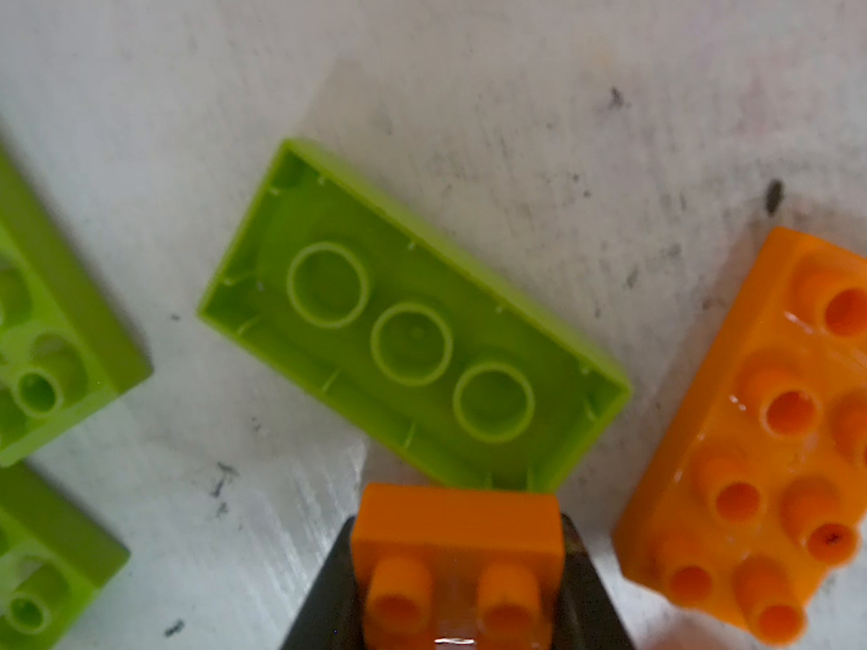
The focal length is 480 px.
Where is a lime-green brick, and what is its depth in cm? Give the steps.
Location: (347, 292)
Endpoints: (244, 220), (582, 455)
Apparent size = sqrt((582 - 244)^2 + (455 - 220)^2) = 412 px
Real size: about 6.7 cm
Depth = focal length * real size / apparent size = 480 * 6.7 / 412 = 7.8 cm
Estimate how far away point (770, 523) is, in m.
0.082
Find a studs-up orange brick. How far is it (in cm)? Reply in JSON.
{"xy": [842, 349], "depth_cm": 7.6}
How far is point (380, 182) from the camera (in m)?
0.089
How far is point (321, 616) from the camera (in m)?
0.073
